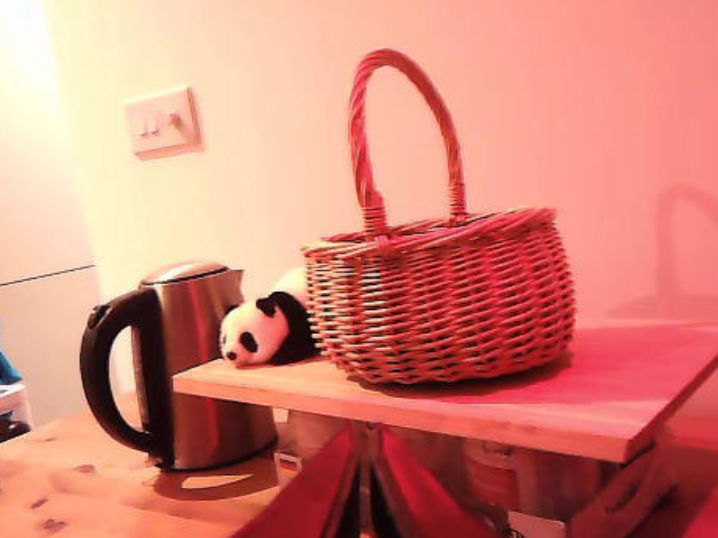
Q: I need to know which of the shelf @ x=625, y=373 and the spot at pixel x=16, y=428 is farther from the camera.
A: the spot at pixel x=16, y=428
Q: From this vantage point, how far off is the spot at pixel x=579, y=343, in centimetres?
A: 63.2 cm
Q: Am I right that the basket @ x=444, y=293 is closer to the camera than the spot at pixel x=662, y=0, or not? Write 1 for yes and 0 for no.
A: 1
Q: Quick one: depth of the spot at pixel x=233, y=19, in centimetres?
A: 101.2 cm
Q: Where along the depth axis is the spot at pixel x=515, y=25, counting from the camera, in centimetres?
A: 82.0 cm
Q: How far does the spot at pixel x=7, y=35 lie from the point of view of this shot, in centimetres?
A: 175.2 cm
